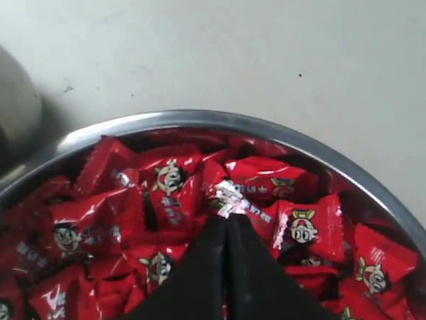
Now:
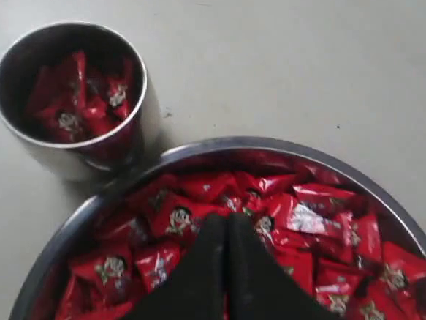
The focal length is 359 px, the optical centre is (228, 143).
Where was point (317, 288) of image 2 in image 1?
hidden
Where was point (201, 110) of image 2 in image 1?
[110, 73]
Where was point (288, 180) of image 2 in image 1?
[219, 157]
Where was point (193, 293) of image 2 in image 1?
on the gripper
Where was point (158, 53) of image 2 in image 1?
[46, 4]
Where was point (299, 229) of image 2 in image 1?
hidden
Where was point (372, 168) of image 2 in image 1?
[342, 121]
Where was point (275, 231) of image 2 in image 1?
hidden
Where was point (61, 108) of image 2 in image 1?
out of view
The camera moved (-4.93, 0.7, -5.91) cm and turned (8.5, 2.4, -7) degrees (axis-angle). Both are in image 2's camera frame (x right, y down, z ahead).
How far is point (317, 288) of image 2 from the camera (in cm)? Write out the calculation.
In image 1: hidden, so can't triangulate
Depth by eye ≈ 19.6 cm
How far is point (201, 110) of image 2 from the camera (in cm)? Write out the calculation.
In image 1: (110, 73)
Lens distortion: small
With the camera's turn undone = (110, 73) rotated by (-8.5, -2.4, 7) degrees = (102, 112)
Shift in x = 102 − 201 = -99 px
Pixels from centre = 102 − 228 = -126 px
Depth = (focal length × move right − pixels from centre × move ahead) / shift = (359 × (-4.93) − (-126) × (-5.91)) / (-99) = (-1769.87 − 744.66) / (-99) = -2514.53 / (-99) = 25.4 cm
